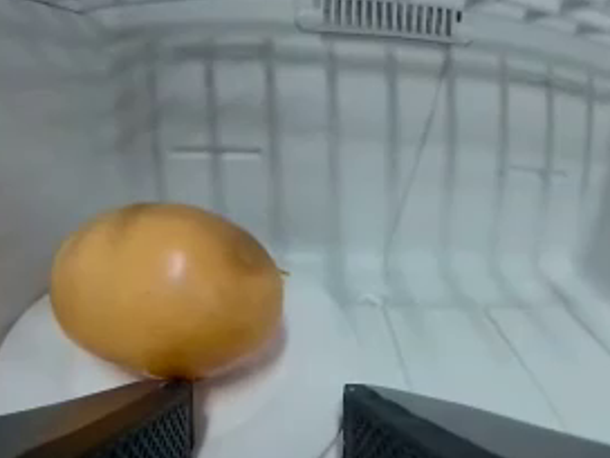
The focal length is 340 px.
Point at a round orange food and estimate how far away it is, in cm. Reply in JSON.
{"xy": [167, 292], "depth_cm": 7.9}
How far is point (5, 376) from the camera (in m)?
0.110
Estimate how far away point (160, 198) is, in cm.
22.1
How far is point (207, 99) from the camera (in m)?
0.198
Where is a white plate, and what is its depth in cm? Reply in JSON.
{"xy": [48, 362], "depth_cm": 12.1}
